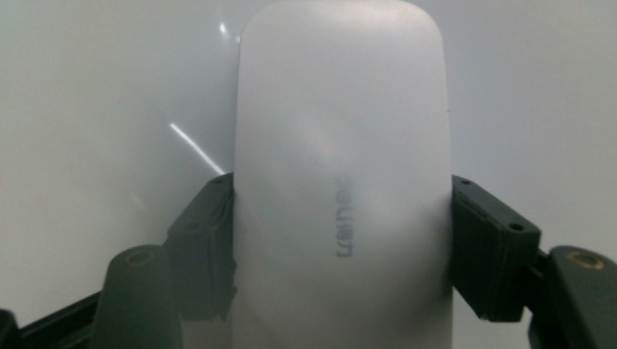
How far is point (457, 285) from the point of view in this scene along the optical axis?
85 millimetres

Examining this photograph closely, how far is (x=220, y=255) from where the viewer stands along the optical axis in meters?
0.075

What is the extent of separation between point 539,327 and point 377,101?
0.211ft

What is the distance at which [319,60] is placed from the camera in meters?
0.090

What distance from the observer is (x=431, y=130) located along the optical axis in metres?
0.088

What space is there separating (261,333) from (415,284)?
4.4 centimetres

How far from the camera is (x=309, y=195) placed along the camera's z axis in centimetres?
8.5

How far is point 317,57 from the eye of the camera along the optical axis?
0.296ft

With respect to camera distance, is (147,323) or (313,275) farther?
(313,275)

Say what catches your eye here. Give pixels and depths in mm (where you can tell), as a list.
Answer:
- whiteboard [88, 109]
- eraser [342, 146]: 86 mm

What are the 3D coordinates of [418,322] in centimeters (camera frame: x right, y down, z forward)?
(3.0, 4.0, 8.5)

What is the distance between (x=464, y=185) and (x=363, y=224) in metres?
0.032

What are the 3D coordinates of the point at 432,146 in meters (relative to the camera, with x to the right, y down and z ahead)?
(0.035, -0.008, 0.088)

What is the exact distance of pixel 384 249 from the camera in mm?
84

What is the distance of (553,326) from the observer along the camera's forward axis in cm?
6.1
